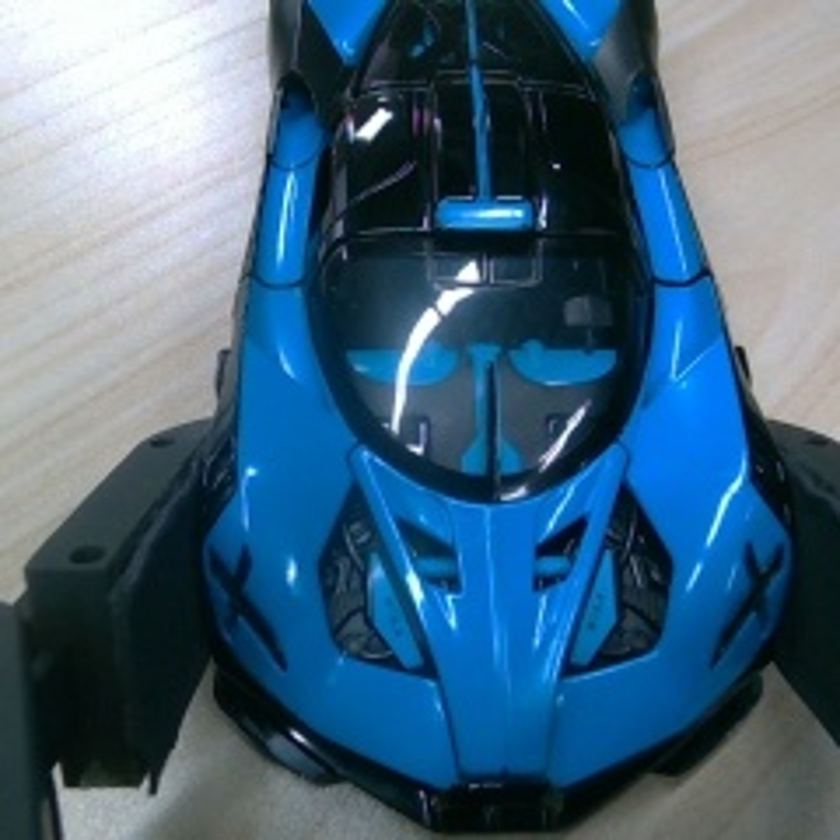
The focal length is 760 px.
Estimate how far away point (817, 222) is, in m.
0.141
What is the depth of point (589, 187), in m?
0.089
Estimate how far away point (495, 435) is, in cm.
7.9
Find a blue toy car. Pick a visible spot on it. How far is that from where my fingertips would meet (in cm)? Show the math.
Where the fingertips would meet: pixel (471, 471), depth: about 11.4 cm
Blue toy car: pixel (495, 561), depth: about 7.5 cm
Ahead = object depth - fingertip depth = 7.5 - 11.4 = -3.9 cm
Right of the fingertips: about -0.1 cm
Down from the fingertips: about 0.6 cm
Total distance = sqrt(ahead^2 + right^2 + down^2) = sqrt((-3.9)^2 + (-0.1)^2 + 0.6^2) = 3.9 cm
